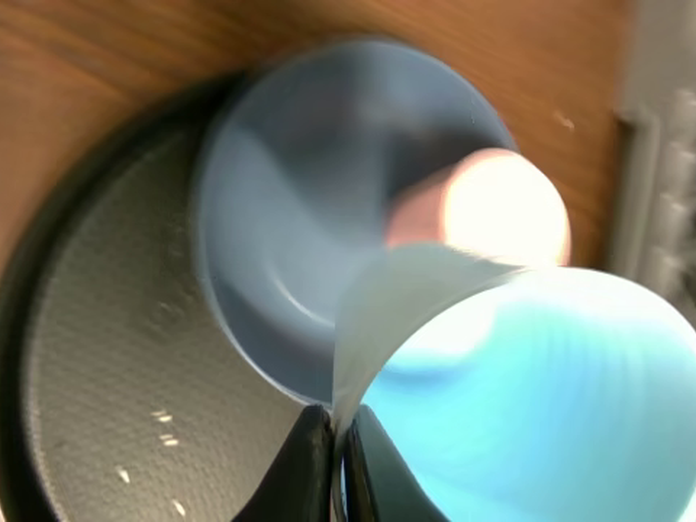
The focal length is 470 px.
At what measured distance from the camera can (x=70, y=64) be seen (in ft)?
0.776

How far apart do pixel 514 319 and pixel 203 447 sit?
7.77 inches

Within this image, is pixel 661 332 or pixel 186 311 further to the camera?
pixel 186 311

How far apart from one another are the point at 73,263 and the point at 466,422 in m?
0.203

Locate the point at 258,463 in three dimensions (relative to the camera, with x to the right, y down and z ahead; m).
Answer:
(-0.052, 0.118, 0.272)

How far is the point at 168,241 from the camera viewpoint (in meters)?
0.253

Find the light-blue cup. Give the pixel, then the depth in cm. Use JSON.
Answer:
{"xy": [553, 392], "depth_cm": 12.7}

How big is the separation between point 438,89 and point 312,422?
9.02 inches

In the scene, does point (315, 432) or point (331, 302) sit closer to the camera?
point (315, 432)

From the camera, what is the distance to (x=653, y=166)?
361mm

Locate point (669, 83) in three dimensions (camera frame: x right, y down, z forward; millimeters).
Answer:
(249, -138, 367)

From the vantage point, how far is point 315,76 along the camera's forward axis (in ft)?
0.792

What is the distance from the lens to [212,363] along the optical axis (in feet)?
0.859

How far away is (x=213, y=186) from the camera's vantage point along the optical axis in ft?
0.767

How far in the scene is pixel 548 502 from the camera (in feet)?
0.379

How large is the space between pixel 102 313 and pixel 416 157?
18.9 centimetres

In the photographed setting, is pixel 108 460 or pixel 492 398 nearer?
pixel 492 398

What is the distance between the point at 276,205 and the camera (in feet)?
0.880
